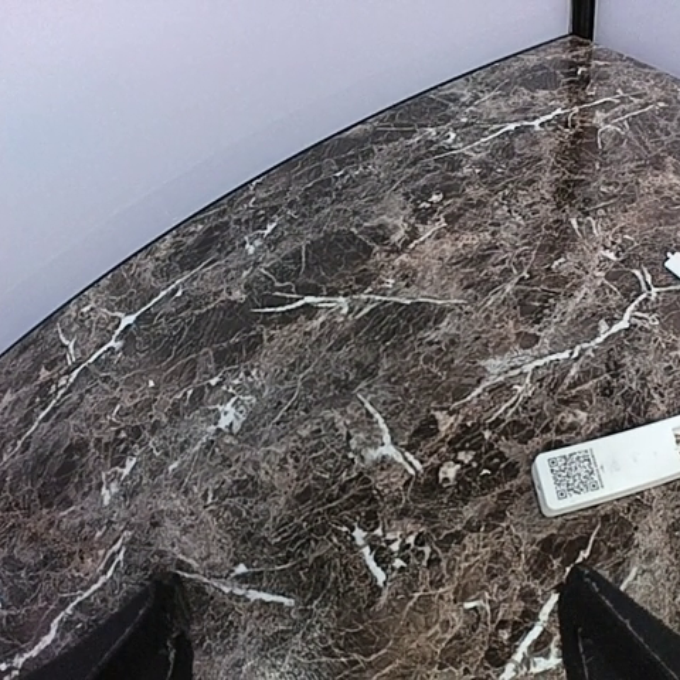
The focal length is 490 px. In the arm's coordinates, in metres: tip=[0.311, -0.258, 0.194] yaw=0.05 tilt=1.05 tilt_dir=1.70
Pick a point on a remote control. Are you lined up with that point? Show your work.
Remote control: at (642, 456)
Where the gripper would land if it went straight down: (423, 628)
Offset right in the picture ≈ 0.136 m
Offset up in the picture ≈ 0.080 m
Picture right, in the arm's axes = (cos(yaw), sin(yaw)) = (cos(0.05), sin(0.05)) = (0.999, 0.050)
Picture up, in the arm's axes = (-sin(yaw), cos(yaw)) = (-0.050, 0.999)
Move = offset right · picture right + offset up · picture up = 0.136 · (0.999, 0.050) + 0.080 · (-0.050, 0.999) = (0.132, 0.087) m
Target = tip + move = (0.311, -0.258) + (0.132, 0.087) = (0.443, -0.171) m
Length of the move = √(0.132² + 0.087²) = 0.158 m
Lined up (within 0.02 m)? 0.158 ≥ 0.02, so no
